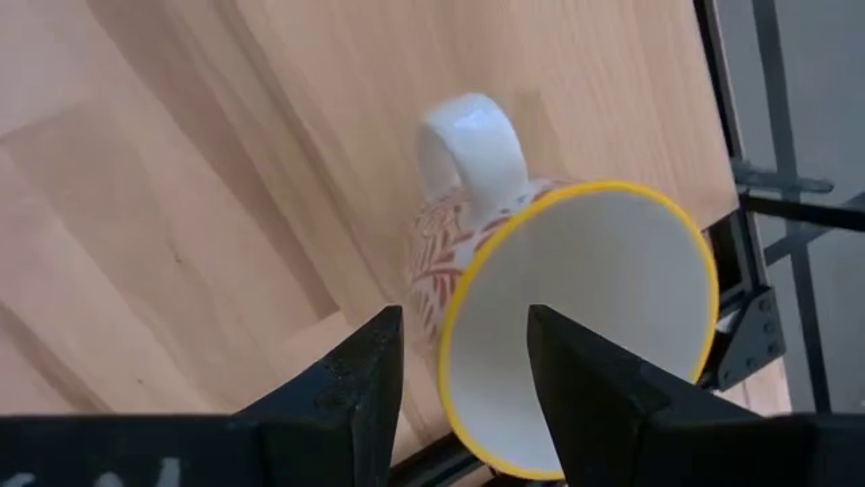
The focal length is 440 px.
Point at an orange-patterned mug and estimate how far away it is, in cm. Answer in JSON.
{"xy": [589, 249], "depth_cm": 12.7}
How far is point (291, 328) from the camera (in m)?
0.255
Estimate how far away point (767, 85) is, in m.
1.114
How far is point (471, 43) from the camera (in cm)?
20.0
